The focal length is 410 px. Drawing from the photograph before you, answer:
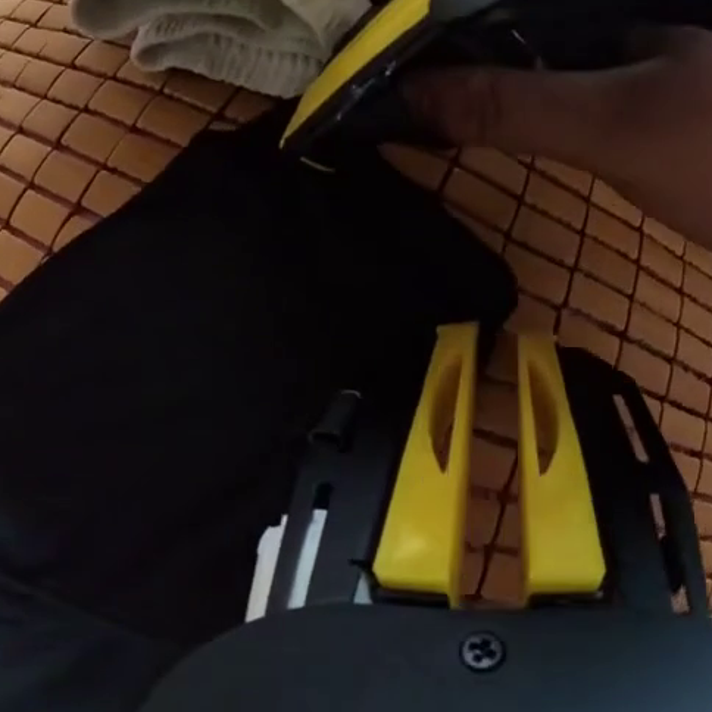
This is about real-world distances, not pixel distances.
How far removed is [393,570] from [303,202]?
149 millimetres

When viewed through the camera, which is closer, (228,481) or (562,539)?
(562,539)

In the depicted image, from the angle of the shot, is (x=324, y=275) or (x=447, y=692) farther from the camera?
(x=324, y=275)

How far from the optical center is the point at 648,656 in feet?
0.12

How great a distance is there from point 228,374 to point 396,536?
11.0 cm

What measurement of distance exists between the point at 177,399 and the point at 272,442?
41mm

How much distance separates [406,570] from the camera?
65 millimetres

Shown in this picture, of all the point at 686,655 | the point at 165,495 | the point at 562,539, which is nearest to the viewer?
the point at 686,655

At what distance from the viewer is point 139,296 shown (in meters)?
0.16

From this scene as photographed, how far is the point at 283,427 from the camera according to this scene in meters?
0.16

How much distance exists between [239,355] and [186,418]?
0.03 m

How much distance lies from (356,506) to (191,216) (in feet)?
0.47

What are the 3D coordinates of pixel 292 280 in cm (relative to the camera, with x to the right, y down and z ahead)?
(-2.7, -3.0, 16.9)

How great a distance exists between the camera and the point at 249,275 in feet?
0.55

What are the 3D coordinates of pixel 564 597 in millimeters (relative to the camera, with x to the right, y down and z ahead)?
(30, 41, 55)

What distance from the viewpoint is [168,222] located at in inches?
6.61

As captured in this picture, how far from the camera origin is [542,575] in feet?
0.19

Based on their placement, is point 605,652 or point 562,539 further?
point 562,539

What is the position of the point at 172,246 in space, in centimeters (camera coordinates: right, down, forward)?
(-7.8, -4.2, 16.7)

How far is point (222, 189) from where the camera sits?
0.17m

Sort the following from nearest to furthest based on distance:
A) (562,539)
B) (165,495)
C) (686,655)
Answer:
(686,655) < (562,539) < (165,495)

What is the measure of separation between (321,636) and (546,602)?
3.6 cm

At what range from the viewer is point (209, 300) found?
16.5 cm
